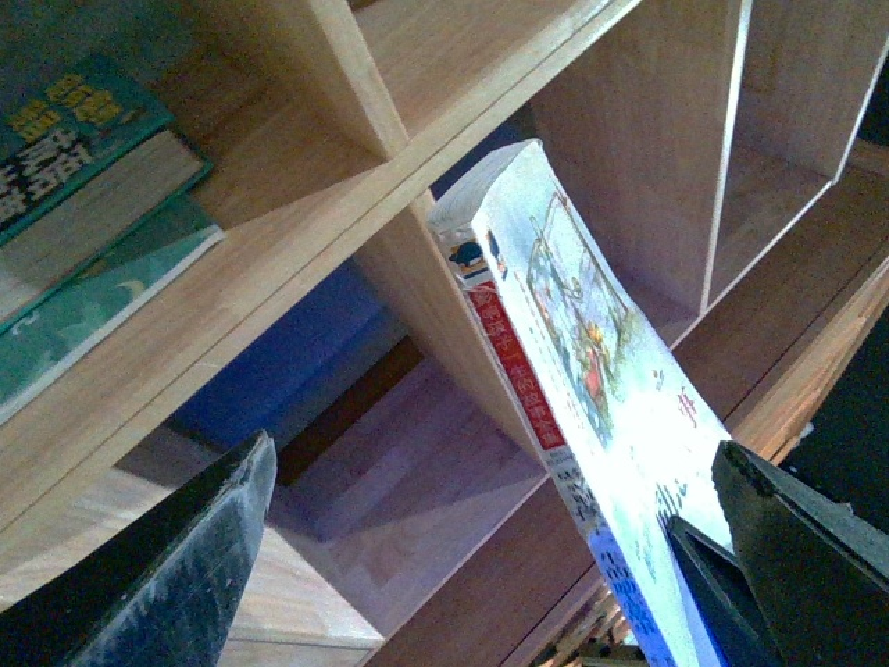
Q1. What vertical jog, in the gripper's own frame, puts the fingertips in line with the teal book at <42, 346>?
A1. It's 9.0 cm down.

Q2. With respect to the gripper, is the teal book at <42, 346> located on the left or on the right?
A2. It's left for the teal book at <42, 346>.

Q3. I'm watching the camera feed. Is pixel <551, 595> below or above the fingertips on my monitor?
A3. In the 2D image, pixel <551, 595> is below the fingertips.

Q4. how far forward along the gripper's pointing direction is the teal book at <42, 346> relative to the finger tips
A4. 19.2 cm in the pointing direction.

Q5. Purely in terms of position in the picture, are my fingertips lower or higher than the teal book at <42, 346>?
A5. In the picture, the fingertips appear lower than the teal book at <42, 346>.

